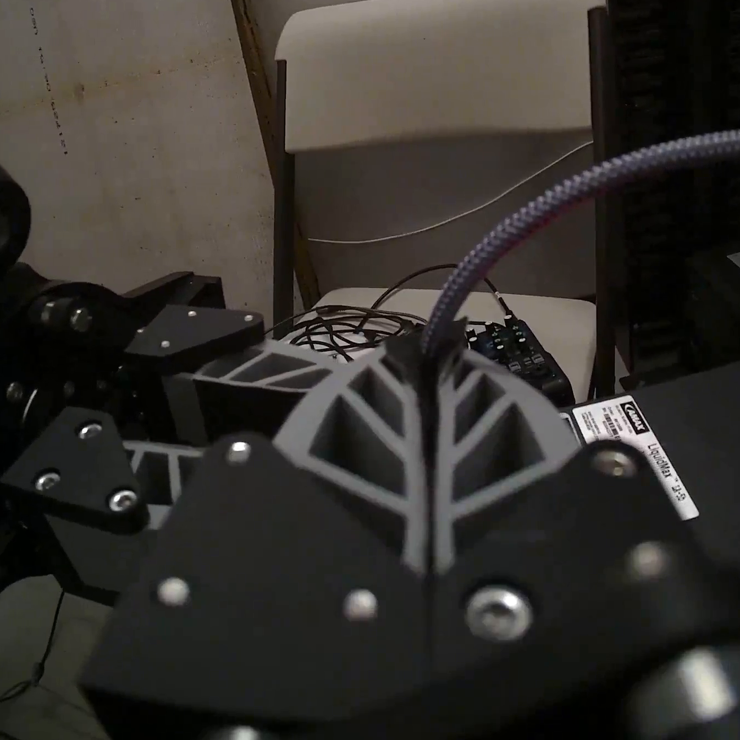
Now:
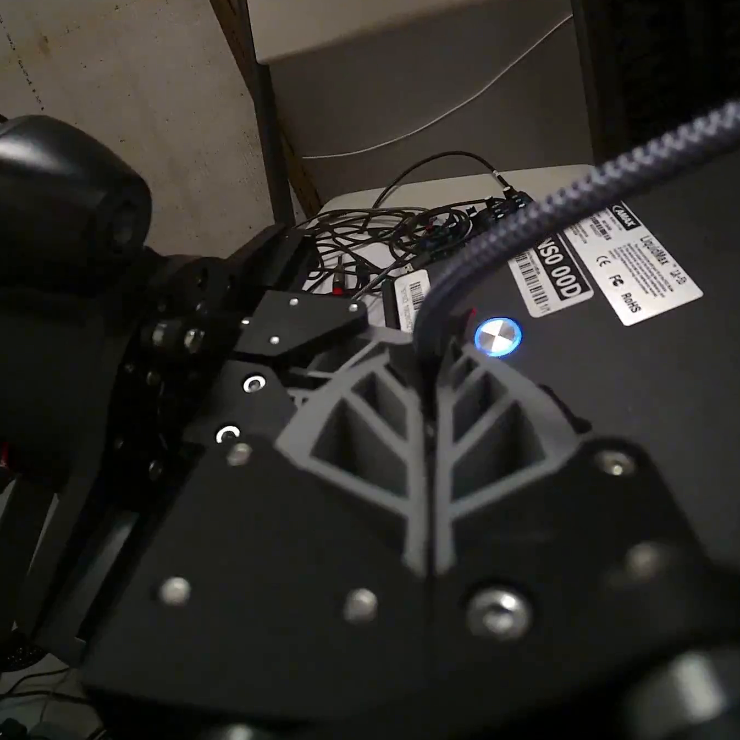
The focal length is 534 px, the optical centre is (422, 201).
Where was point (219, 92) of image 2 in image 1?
[242, 169]
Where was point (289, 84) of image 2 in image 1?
[310, 174]
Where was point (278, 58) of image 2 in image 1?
[306, 149]
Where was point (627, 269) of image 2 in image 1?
hidden
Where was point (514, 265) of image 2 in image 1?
hidden
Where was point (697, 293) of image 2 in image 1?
[697, 505]
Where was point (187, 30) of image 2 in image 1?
[222, 106]
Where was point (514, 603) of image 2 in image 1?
on the gripper
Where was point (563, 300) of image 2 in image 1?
hidden
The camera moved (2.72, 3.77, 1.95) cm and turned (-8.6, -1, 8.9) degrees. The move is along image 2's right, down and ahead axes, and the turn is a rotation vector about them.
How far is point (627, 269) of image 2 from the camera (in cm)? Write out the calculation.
Match in image 1: hidden, so can't triangulate
Depth ≈ 20.2 cm
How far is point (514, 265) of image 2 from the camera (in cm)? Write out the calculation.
Match in image 1: hidden, so can't triangulate
Depth ≈ 22.6 cm
